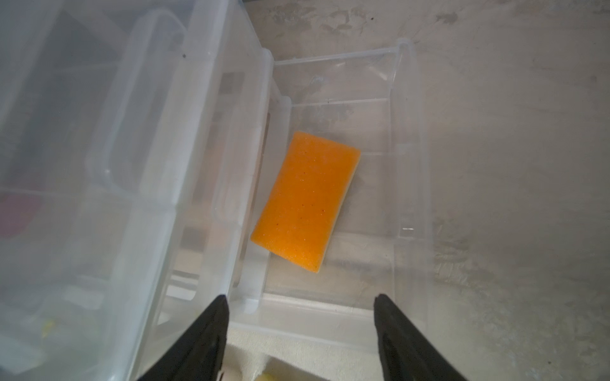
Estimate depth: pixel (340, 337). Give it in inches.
around 7.8 in
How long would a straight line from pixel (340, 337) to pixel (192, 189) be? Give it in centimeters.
around 18.0 cm
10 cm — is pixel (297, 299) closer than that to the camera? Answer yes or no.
no
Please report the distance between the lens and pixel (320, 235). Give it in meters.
around 0.196 m
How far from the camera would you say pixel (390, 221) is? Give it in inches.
around 8.3 in
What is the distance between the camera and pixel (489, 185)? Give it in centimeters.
around 19.9 cm
